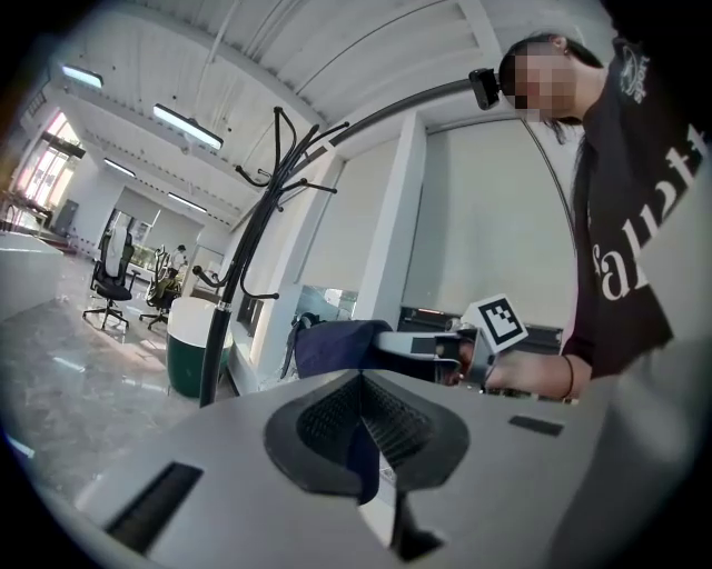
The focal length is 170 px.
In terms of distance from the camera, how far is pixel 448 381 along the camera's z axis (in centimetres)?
18.5

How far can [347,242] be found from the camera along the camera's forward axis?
3.580 ft

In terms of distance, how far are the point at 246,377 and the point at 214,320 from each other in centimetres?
115.0

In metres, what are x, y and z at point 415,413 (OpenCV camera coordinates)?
(0.026, 0.058, 0.062)

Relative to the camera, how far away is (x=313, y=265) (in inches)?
49.19

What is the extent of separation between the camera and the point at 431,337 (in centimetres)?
18.6

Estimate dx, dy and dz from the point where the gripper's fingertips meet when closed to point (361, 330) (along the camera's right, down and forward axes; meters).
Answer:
(-0.004, 0.004, 0.094)

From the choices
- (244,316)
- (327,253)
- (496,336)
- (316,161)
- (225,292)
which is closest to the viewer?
(496,336)

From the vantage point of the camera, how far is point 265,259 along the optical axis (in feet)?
7.46

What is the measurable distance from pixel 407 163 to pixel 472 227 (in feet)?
1.56

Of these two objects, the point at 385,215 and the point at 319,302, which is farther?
the point at 319,302

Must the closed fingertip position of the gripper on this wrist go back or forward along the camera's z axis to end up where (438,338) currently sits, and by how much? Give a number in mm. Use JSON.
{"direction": "forward", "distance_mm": 75}

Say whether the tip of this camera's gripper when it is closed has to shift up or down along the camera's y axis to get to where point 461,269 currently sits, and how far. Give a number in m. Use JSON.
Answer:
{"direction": "up", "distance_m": 0.118}

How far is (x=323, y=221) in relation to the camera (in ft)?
4.55

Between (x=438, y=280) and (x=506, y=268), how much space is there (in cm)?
29.3

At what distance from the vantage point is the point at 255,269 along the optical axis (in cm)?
244.7

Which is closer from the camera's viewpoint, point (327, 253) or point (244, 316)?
point (327, 253)

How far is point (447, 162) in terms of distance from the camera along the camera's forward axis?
866mm

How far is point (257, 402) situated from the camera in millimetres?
61

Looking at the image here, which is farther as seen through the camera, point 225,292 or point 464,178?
point 464,178

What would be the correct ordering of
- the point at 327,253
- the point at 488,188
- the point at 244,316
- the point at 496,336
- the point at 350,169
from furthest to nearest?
the point at 244,316 > the point at 350,169 > the point at 327,253 > the point at 488,188 > the point at 496,336

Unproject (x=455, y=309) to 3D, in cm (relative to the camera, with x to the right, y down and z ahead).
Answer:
(40.4, 10.5, 63.4)

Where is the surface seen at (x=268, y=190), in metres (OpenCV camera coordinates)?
(-0.276, -0.292, 0.446)

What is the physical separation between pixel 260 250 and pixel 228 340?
5.693ft

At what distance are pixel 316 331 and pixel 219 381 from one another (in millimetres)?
2017

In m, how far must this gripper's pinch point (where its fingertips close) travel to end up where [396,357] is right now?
0.12

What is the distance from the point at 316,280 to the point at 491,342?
1101mm
